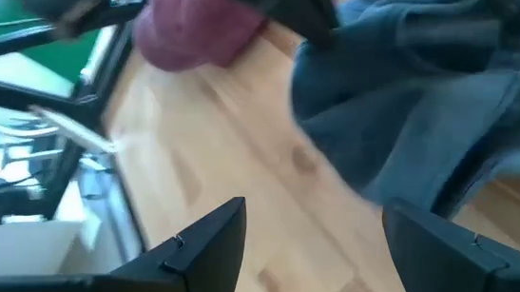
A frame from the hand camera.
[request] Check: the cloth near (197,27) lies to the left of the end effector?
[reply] Yes
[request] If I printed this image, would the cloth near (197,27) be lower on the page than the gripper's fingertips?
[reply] No.
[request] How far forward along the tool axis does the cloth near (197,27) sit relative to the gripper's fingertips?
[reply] Close to 254mm.
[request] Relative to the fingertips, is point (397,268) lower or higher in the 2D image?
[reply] In the 2D image, point (397,268) appears lower than the fingertips.
